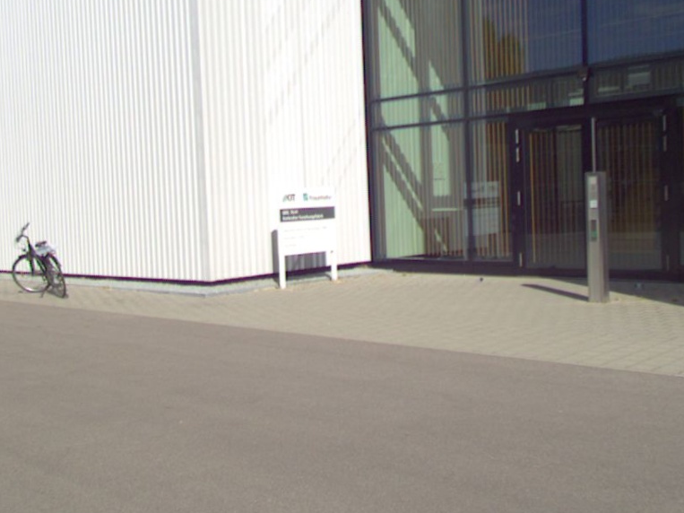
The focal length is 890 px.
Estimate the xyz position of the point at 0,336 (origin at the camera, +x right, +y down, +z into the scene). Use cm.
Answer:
(-401, 92, 1021)

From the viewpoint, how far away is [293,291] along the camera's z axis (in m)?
13.3

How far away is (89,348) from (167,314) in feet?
7.84

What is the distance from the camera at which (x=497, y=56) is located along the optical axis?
14.5 m

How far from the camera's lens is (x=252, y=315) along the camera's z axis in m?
10.8

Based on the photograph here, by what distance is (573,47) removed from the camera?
13.7 meters

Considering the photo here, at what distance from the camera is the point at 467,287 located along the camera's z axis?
42.4ft

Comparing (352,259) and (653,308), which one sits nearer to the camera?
(653,308)

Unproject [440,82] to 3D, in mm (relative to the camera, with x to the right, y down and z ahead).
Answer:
(1948, -3390, 18055)

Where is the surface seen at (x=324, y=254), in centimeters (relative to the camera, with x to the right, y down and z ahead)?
(-34, -5, 1561)

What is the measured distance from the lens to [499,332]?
29.0 ft

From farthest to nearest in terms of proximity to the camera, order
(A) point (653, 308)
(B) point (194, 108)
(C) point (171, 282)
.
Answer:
(C) point (171, 282) → (B) point (194, 108) → (A) point (653, 308)

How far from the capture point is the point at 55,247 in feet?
45.0

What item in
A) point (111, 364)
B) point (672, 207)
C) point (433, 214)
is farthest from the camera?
point (433, 214)

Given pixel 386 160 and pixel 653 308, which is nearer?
pixel 653 308

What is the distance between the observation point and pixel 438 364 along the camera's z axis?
293 inches

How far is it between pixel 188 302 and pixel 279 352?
422 centimetres

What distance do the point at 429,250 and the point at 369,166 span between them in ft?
8.06

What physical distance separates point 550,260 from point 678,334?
29.5 feet

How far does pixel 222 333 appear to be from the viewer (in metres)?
9.65

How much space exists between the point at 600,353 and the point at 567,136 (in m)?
6.64

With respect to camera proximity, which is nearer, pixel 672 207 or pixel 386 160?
pixel 672 207

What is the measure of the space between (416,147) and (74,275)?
22.8 feet
